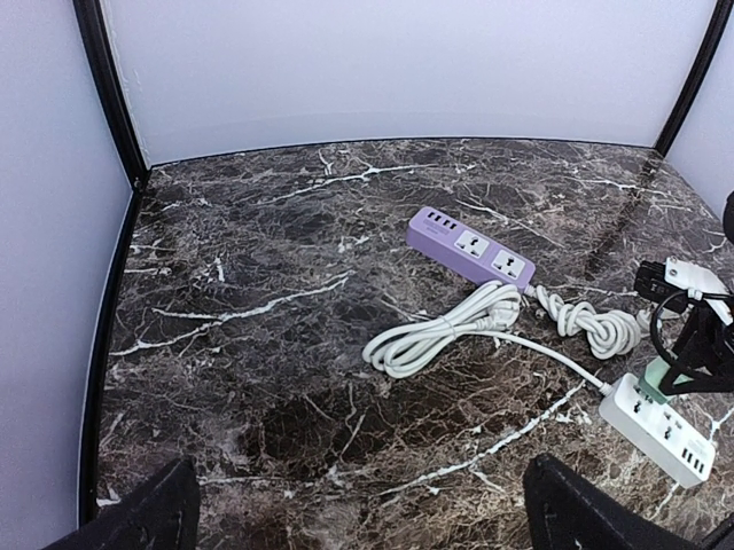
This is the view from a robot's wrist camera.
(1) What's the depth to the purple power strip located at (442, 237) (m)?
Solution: 0.453 m
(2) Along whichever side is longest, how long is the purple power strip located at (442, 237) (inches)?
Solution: 6.2 in
